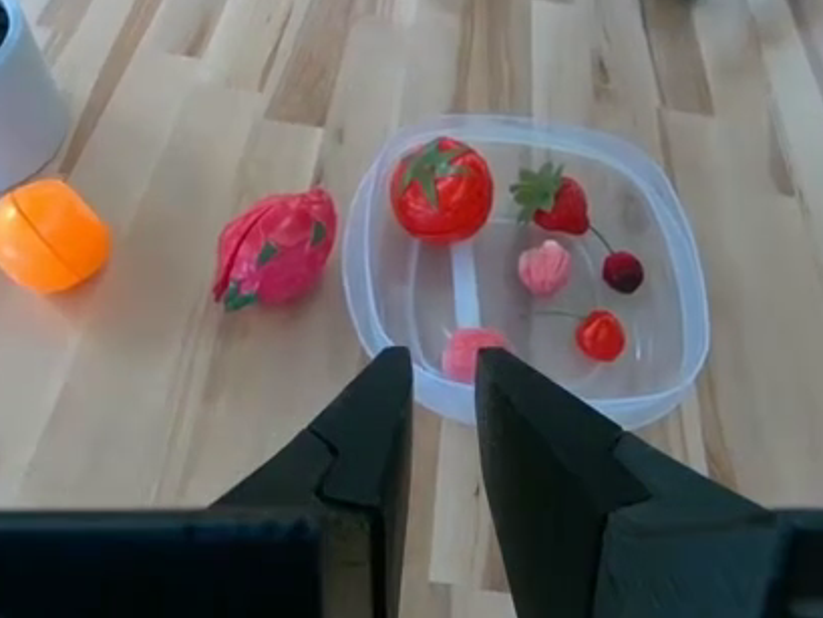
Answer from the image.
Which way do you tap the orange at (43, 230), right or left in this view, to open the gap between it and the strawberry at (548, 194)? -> left
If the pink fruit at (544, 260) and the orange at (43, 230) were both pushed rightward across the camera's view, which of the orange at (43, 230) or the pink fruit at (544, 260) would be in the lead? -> the pink fruit
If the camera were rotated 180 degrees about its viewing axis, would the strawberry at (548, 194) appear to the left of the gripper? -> yes
